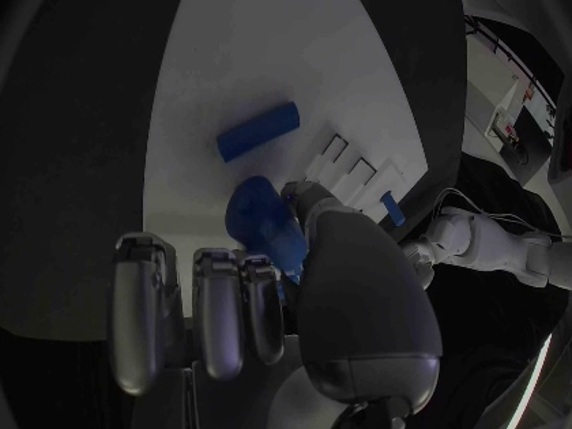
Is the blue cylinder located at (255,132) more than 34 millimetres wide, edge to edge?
No.
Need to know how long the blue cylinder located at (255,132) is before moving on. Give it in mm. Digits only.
52
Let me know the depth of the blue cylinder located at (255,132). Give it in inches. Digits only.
4.0
